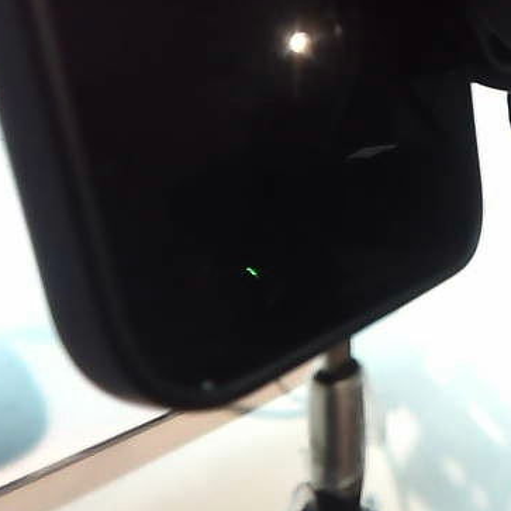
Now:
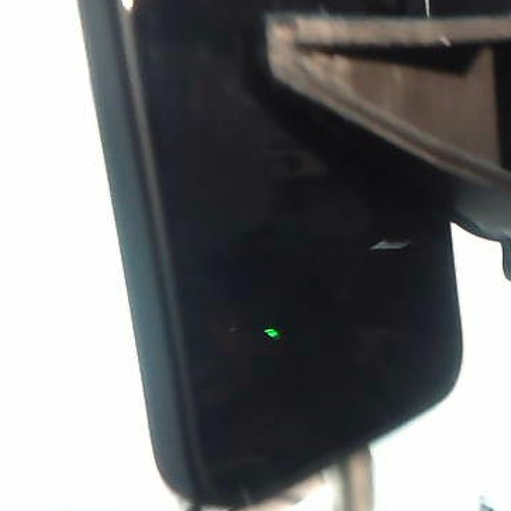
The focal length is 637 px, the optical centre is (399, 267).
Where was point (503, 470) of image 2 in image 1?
[485, 389]
